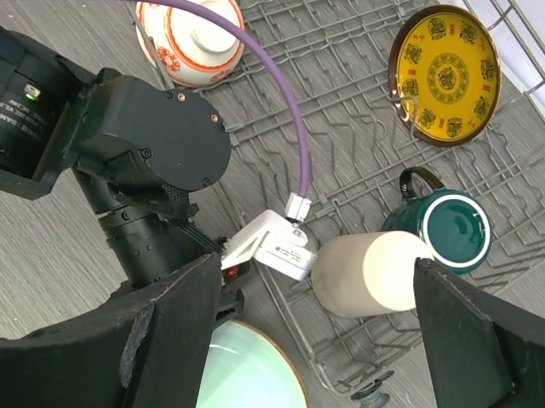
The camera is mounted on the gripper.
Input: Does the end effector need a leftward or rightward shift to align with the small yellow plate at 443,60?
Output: right
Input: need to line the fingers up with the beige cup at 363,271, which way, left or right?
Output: right
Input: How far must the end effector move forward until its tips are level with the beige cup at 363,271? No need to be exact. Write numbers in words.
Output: seventy-four millimetres
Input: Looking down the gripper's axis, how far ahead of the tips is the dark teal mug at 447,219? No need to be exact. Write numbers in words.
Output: one hundred fifty-three millimetres
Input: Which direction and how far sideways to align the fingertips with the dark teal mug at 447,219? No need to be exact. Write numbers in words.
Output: one hundred eighteen millimetres to the right
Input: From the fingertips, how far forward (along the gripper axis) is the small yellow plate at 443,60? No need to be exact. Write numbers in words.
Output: three hundred twenty-nine millimetres
